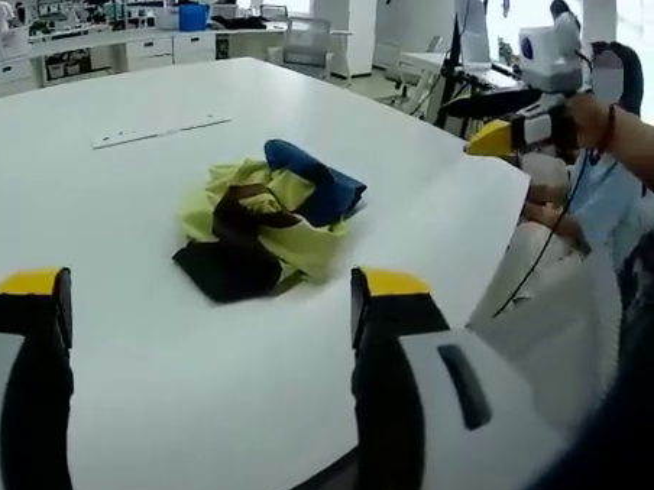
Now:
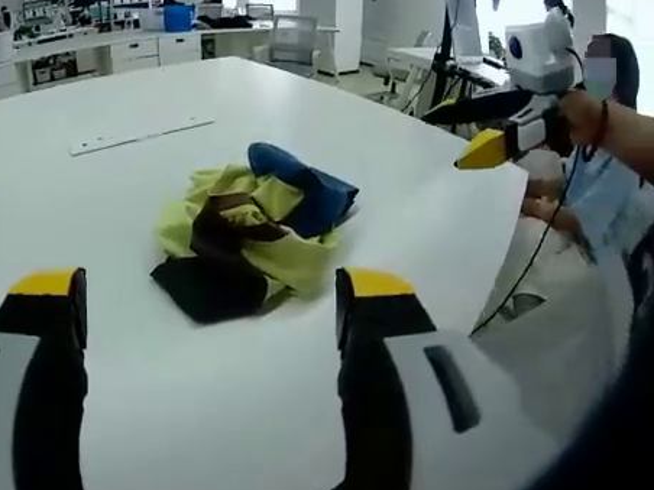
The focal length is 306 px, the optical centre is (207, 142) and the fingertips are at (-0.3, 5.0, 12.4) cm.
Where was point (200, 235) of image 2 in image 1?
[221, 221]
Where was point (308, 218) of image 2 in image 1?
[319, 209]
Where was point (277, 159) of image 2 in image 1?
[291, 154]
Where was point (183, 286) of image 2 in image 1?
[203, 269]
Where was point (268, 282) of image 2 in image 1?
[282, 266]
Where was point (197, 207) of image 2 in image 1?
[217, 196]
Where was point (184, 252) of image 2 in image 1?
[205, 237]
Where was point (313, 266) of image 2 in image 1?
[322, 252]
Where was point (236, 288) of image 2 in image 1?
[252, 271]
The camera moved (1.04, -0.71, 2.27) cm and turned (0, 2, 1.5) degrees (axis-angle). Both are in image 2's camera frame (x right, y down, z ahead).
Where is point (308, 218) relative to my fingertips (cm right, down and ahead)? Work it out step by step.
Same point in image 1: (319, 209)
Lens distortion: small
Without the rotation = (319, 209) rotated by (0, -2, -1.5) degrees = (309, 205)
Shift in y = 205 - 218 = -13 px
Pixels from centre = 205 - 142 = 63 px
Depth = (focal length · move down - pixels from centre · move ahead) / shift = (306 · (-0.71) - 63 · 2.27) / (-13) = (-217.26 - 143.01) / (-13) = -360.27 / (-13) = 27.7 cm
Right of the camera ≈ 9.8 cm
Down from the camera ≈ 7.4 cm
Offset = (right, down, depth) - fingertips = (9.8, 7.4, 27.7) - (-0.3, 5.0, 12.4) = (10.1, 2.4, 15.3) cm
Between the fingers? no
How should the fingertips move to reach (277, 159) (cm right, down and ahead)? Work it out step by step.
Same point in image 1: (291, 154)
Lens distortion: small
Without the rotation = (291, 154) rotated by (0, -2, -1.5) degrees = (280, 152)
Shift in y = 152 - 159 = -7 px, too small to triangulate
Estimated depth ≈ 31.6 cm
Right of the camera = (x - centre x) · depth / focal length = (277 - 207) · 31.6 / 306 = 7.2 cm
Down from the camera = (y - centre y) · depth / focal length = (159 - 142) · 31.6 / 306 = 1.8 cm
Offset = (right, down, depth) - fingertips = (7.2, 1.8, 31.6) - (-0.3, 5.0, 12.4) = (7.5, -3.2, 19.2) cm
Between the fingers? no
